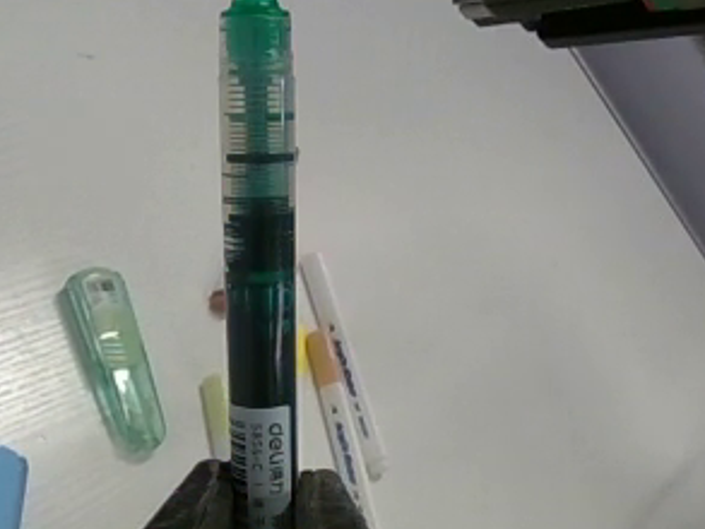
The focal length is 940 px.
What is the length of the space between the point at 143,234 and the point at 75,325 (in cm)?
6.6

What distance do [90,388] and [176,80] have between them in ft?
0.651

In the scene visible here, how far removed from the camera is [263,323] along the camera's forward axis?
0.418 ft

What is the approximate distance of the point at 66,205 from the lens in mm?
438

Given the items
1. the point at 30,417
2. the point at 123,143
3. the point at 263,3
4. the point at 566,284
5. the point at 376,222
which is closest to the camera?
the point at 263,3

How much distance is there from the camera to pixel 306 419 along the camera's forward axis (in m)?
0.460

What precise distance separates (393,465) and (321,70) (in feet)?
0.849

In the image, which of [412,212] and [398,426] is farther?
[412,212]

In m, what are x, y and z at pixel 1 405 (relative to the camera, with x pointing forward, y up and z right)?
(0.370, -0.057, -0.142)

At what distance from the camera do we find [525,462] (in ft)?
1.771

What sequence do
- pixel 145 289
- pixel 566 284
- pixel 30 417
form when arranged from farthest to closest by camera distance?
pixel 566 284 > pixel 145 289 > pixel 30 417

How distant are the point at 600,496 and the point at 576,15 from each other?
1.442 ft

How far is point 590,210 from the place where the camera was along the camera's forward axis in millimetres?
720

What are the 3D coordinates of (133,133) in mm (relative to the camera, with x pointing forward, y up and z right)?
(485, 66, -112)

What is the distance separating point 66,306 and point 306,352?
0.128 metres

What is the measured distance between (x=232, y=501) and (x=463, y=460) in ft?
1.316

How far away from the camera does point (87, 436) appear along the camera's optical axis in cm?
38.6

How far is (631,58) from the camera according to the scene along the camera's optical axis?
85.1 cm

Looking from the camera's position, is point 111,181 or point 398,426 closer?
point 111,181

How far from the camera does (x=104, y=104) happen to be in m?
0.484

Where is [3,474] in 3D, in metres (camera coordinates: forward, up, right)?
(0.345, -0.080, -0.133)

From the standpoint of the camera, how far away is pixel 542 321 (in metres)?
0.616

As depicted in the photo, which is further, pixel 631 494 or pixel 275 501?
pixel 631 494
